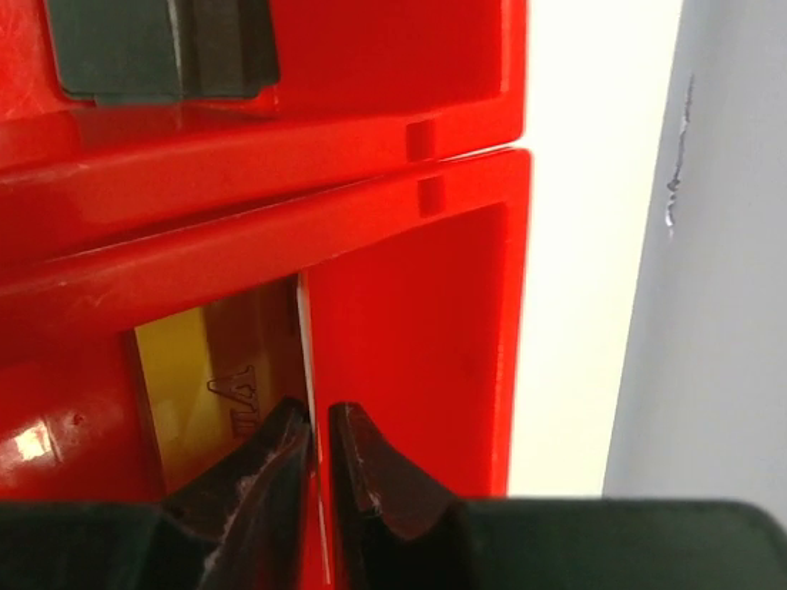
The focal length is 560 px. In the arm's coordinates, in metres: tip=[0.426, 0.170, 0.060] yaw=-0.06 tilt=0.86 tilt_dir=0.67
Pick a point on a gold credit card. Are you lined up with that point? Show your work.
Gold credit card: pixel (218, 385)
Spot straight below the gripper: (263, 377)
Offset right in the image ~ -0.014 m
Offset up in the image ~ 0.001 m
Image right, in the arm's axes = (cos(yaw), sin(yaw)) = (cos(-0.06), sin(-0.06)) = (0.998, -0.060)
Image up, in the arm's axes = (-sin(yaw), cos(yaw)) = (0.060, 0.998)
Move = offset right * image right + offset up * image up = -0.014 * (0.998, -0.060) + 0.001 * (0.060, 0.998) = (-0.014, 0.002) m
Target = tip + move = (0.426, 0.170) + (-0.014, 0.002) = (0.412, 0.172) m
Distance to move = sqrt((-0.014)**2 + 0.002**2) = 0.014 m
Lined up (within 0.02 m)? 0.014 < 0.02, so yes
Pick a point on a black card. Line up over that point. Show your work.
Black card: pixel (161, 49)
Spot straight below the gripper: (263, 377)
Offset right in the image ~ -0.018 m
Offset up in the image ~ 0.088 m
Image right, in the arm's axes = (cos(yaw), sin(yaw)) = (cos(-0.06), sin(-0.06)) = (0.998, -0.060)
Image up, in the arm's axes = (-sin(yaw), cos(yaw)) = (0.060, 0.998)
Move = offset right * image right + offset up * image up = -0.018 * (0.998, -0.060) + 0.088 * (0.060, 0.998) = (-0.013, 0.089) m
Target = tip + move = (0.426, 0.170) + (-0.013, 0.089) = (0.413, 0.259) m
Distance to move = sqrt((-0.013)**2 + 0.089**2) = 0.090 m
Lined up before moving (within 0.02 m)? 0.090 >= 0.02, so no
